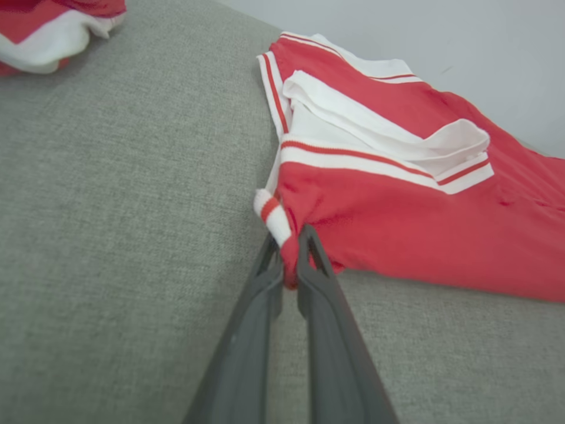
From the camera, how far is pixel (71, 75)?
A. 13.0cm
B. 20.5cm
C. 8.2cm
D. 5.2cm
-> A.
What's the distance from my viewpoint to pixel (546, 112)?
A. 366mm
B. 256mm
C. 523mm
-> C.
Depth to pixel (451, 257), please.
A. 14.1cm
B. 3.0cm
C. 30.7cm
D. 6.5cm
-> A.
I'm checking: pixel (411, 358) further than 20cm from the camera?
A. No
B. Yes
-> A.
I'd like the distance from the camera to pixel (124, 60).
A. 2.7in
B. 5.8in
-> B.
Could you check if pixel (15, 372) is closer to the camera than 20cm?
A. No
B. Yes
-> B.
